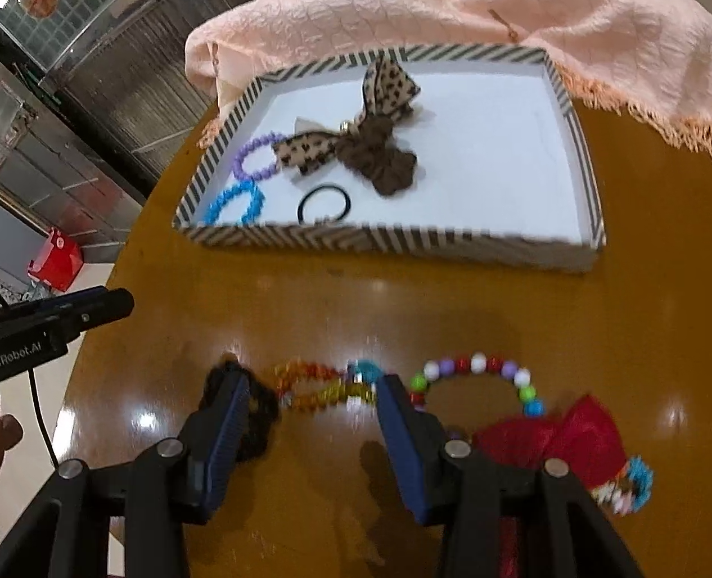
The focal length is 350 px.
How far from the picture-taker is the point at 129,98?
31.31 inches

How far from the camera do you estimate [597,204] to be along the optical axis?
0.166m

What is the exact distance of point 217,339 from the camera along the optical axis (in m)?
0.247

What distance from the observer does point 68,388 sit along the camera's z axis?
0.284 metres

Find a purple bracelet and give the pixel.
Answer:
(255, 162)

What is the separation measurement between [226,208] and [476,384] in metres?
0.263

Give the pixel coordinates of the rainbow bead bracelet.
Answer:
[325,387]

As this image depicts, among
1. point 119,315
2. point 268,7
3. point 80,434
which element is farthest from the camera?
point 268,7

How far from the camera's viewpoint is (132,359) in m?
0.268

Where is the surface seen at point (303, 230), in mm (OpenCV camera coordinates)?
(-35, -39, 226)

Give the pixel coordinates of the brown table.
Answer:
[634, 303]

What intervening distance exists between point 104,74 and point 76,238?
1856mm

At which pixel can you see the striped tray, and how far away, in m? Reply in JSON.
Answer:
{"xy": [381, 238], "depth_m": 0.216}

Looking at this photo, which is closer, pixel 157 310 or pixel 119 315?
pixel 119 315

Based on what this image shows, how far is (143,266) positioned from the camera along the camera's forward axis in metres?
0.321

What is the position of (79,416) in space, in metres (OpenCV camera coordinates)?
(-0.289, 0.138, 0.260)

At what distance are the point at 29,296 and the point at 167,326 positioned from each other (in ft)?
8.635

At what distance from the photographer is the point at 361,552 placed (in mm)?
154

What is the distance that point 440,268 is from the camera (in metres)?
0.220

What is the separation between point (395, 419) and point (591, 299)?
161mm

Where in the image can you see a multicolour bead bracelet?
[480,376]

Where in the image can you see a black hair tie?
(257, 415)

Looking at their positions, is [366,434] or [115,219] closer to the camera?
[366,434]
